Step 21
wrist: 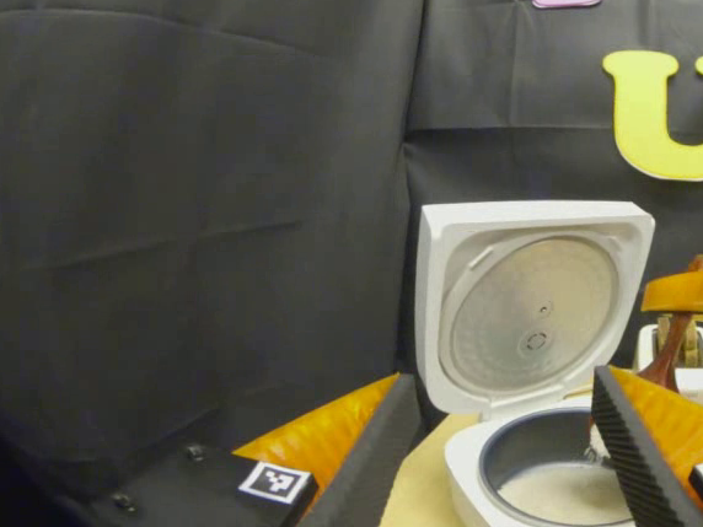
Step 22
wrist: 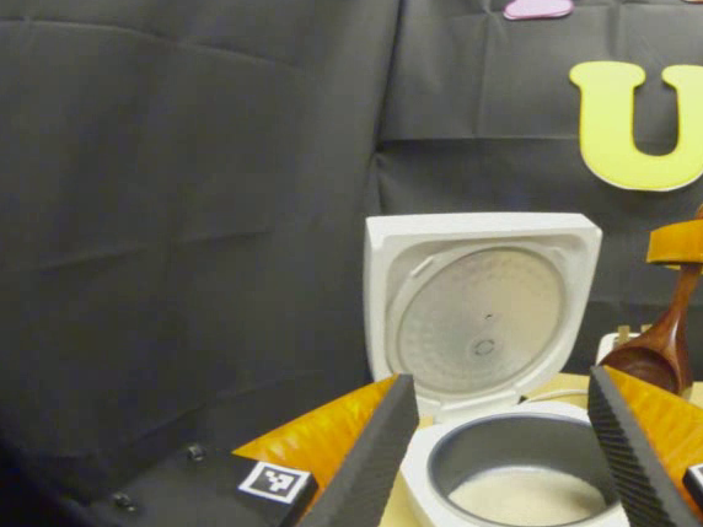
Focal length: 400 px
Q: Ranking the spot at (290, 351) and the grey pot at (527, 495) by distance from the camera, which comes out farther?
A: spot at (290, 351)
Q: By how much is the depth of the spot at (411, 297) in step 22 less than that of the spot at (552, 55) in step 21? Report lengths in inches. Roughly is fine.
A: 14
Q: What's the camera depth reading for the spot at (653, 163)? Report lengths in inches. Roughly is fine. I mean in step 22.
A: 24
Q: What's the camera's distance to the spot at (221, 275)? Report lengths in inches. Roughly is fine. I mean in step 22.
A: 30
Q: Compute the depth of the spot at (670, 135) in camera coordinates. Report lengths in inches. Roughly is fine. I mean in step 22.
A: 23
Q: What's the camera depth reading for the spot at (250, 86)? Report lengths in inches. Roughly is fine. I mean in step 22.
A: 28
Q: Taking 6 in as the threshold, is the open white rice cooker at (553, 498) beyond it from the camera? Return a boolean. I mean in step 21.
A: True
